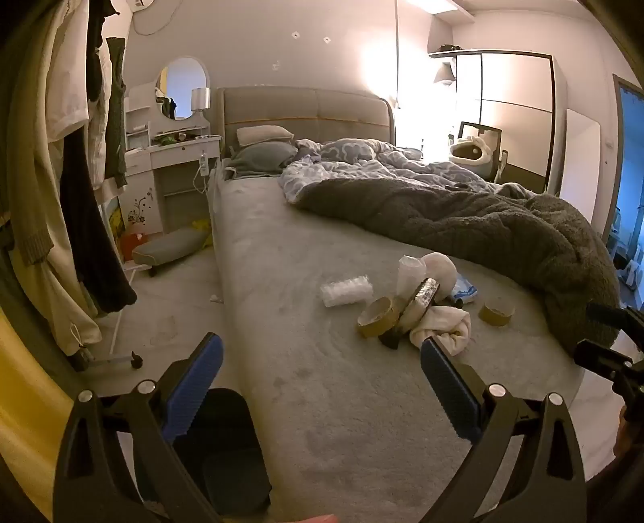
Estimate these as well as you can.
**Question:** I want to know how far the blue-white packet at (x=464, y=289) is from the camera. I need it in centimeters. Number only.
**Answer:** 32.4

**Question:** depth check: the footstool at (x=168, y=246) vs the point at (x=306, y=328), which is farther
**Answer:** footstool at (x=168, y=246)

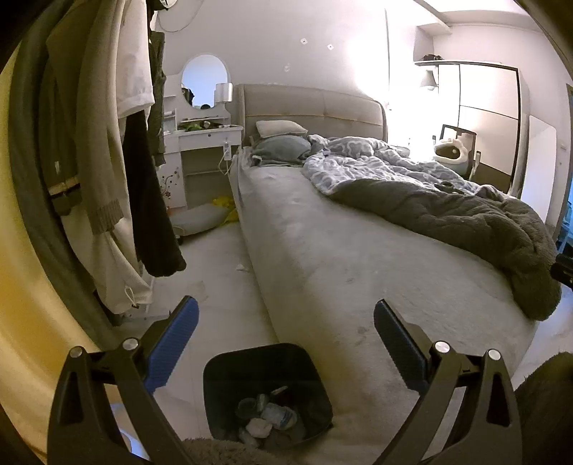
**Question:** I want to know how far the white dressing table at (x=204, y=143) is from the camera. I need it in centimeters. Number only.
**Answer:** 145.0

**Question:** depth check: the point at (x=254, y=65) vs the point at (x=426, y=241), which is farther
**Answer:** point at (x=254, y=65)

